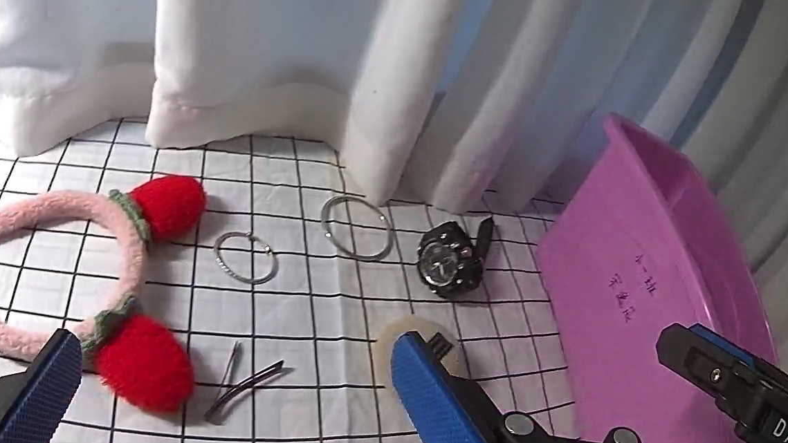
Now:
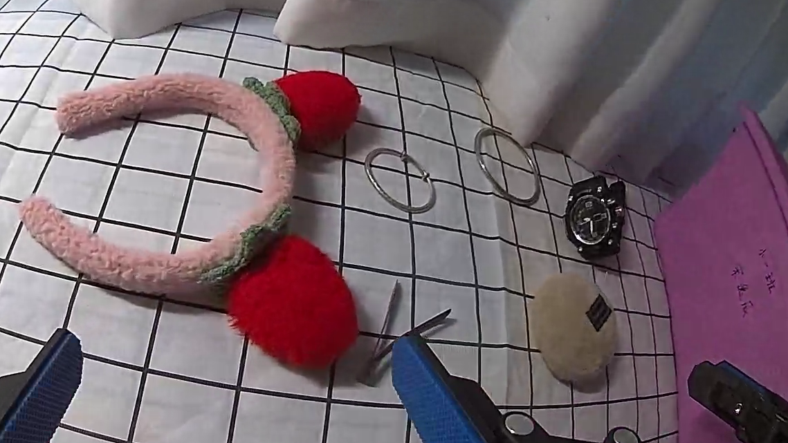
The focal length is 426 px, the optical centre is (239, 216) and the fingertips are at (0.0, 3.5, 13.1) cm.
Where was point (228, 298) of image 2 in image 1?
[96, 363]
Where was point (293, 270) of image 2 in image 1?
[137, 341]
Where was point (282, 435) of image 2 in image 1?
out of view
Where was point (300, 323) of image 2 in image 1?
[146, 381]
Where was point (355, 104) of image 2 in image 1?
[201, 200]
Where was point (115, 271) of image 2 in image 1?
[17, 347]
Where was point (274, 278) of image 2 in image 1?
[123, 348]
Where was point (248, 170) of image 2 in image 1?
[116, 264]
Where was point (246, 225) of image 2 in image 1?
[102, 310]
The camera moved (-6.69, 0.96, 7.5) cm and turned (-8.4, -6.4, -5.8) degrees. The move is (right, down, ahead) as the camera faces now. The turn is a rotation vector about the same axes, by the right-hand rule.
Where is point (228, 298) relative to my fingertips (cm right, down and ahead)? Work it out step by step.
Match in image 1: (96, 363)
Lens distortion: too large to triangulate
Estimated depth ≈ 20.4 cm
Right of the camera = (x - centre x) · depth / focal length = (228 - 239) · 20.4 / 426 = -0.5 cm
Down from the camera = (y - centre y) · depth / focal length = (298 - 216) · 20.4 / 426 = 3.9 cm
From the fingertips = (right, down, depth) - fingertips = (-0.5, 3.9, 20.4) - (0.0, 3.5, 13.1) = (-0.5, 0.4, 7.3) cm
Would the fingertips close on that exact spot? no
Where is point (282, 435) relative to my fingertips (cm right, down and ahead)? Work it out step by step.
Match in image 1: out of view, so can't triangulate
Estimated depth ≈ 19.0 cm
Right of the camera ≈ 2.1 cm
Down from the camera ≈ 10.8 cm
From the fingertips = (right, down, depth) - fingertips = (2.1, 10.8, 19.0) - (0.0, 3.5, 13.1) = (2.1, 7.3, 5.9) cm
Would the fingertips close on that exact spot? no
